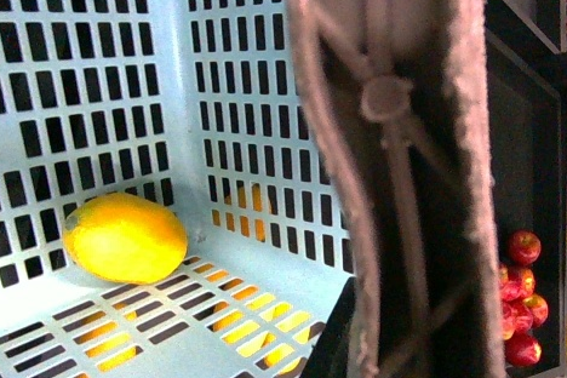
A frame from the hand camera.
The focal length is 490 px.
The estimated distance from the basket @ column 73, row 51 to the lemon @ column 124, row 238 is 0.11 m.
